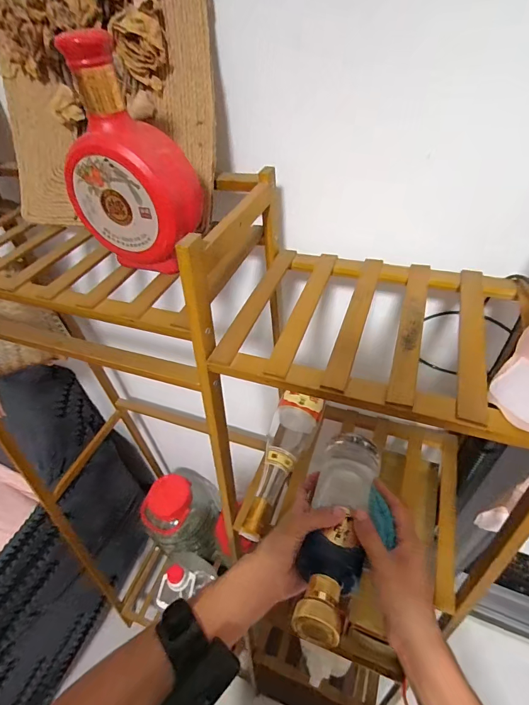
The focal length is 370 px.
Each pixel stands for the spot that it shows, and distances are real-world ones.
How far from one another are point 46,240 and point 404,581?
22.78 inches

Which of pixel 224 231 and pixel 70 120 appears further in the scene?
pixel 70 120

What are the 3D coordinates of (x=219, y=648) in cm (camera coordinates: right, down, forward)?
(-4.2, 27.4, 33.7)

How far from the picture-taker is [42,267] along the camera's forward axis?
1.436ft

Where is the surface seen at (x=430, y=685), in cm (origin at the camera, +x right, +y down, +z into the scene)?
(14.1, 28.3, 31.1)

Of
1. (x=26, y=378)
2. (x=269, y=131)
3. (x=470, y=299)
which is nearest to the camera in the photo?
(x=470, y=299)

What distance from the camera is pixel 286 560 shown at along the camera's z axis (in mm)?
398

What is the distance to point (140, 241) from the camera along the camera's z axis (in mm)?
353

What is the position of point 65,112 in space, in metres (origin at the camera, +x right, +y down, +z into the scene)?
(-0.221, -0.266, 0.406)

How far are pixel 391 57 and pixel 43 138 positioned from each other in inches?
17.47

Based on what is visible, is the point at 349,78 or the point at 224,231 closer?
the point at 224,231

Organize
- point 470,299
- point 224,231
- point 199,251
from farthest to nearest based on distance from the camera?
1. point 470,299
2. point 224,231
3. point 199,251

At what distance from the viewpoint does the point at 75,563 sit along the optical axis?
42.57 inches

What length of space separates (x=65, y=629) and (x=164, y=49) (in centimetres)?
141.1

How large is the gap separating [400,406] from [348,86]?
393mm

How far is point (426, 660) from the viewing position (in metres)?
0.320

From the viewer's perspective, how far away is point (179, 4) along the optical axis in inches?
13.74

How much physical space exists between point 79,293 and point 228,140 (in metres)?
0.252

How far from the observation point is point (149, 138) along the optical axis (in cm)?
31.4

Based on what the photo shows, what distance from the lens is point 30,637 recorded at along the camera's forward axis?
0.961 meters

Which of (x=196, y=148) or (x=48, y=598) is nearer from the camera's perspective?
(x=196, y=148)

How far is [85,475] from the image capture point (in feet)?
3.577

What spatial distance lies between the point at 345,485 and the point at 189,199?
37.7 cm
